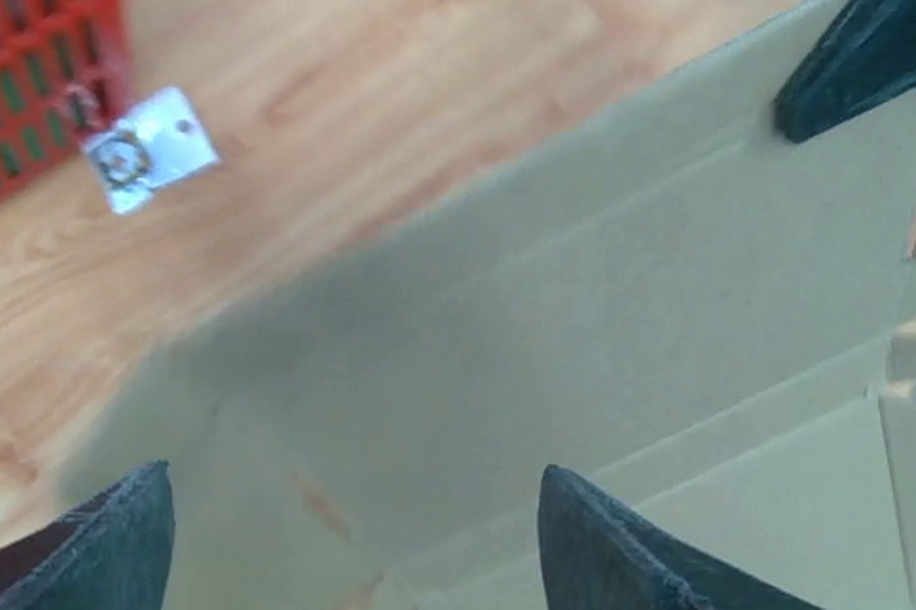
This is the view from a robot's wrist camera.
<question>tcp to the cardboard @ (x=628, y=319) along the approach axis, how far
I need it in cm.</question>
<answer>7 centimetres</answer>
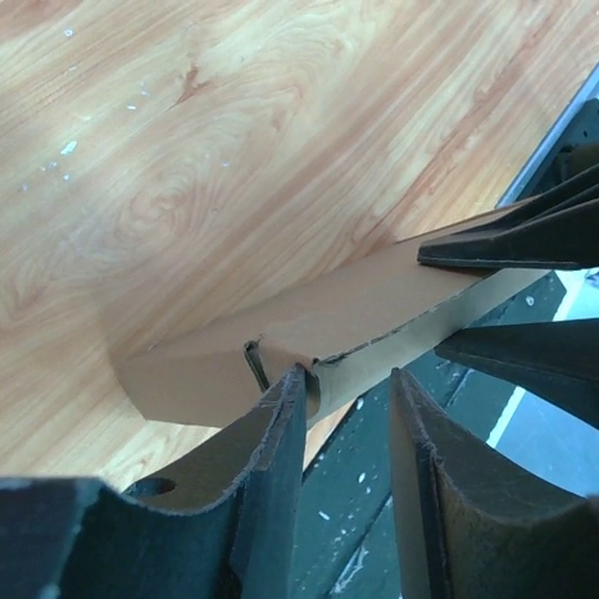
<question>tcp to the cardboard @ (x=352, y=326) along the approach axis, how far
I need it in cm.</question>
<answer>2 centimetres</answer>
